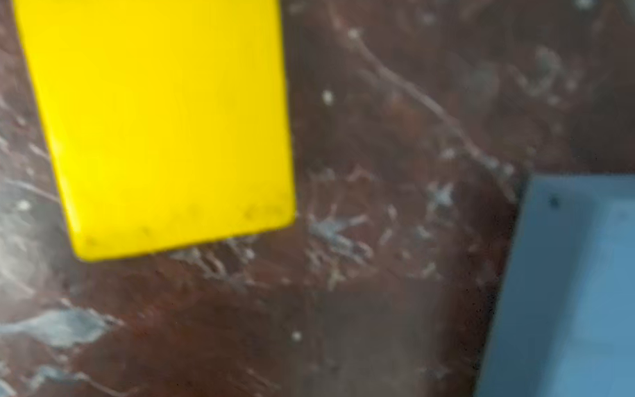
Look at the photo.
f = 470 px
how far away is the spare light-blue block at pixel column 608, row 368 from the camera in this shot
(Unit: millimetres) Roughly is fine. 84 mm
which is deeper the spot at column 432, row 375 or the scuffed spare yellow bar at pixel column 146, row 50 The spot at column 432, row 375
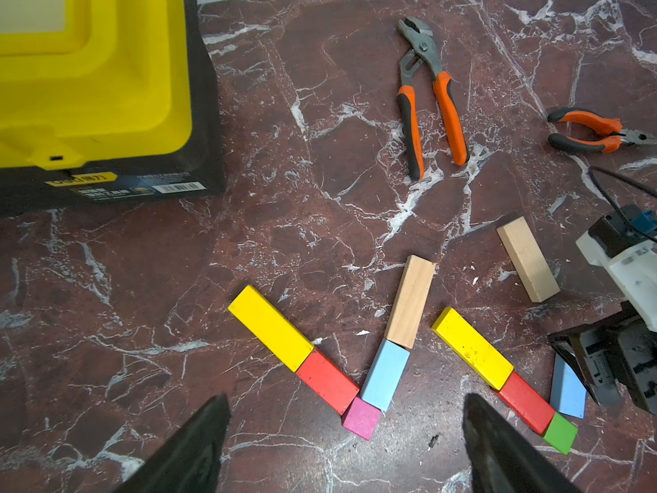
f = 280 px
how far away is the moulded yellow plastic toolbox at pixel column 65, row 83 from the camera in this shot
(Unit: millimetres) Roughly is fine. 143 mm
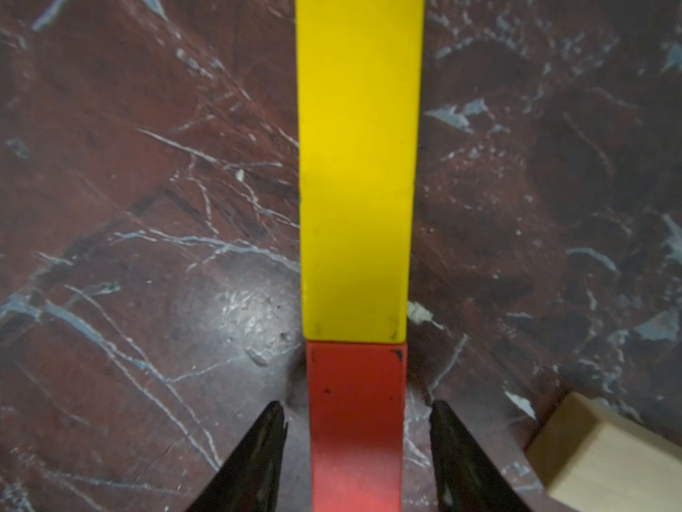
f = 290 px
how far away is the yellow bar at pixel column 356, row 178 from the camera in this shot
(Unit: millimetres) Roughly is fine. 73 mm
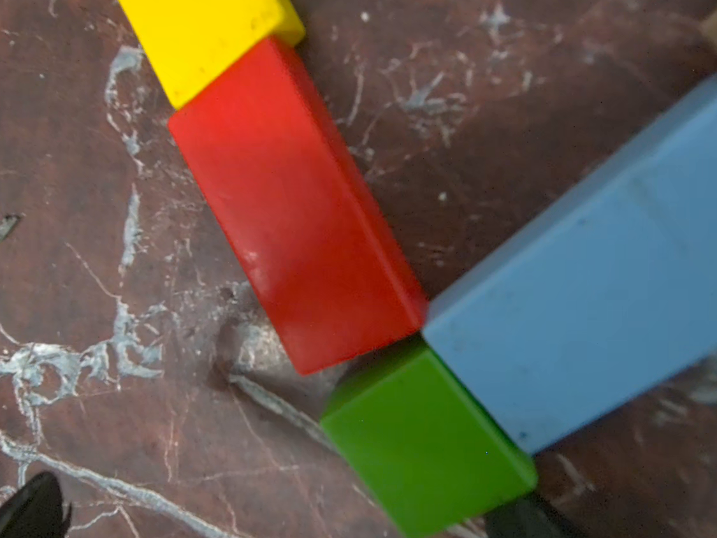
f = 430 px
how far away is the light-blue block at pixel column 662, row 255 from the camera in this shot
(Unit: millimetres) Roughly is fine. 77 mm
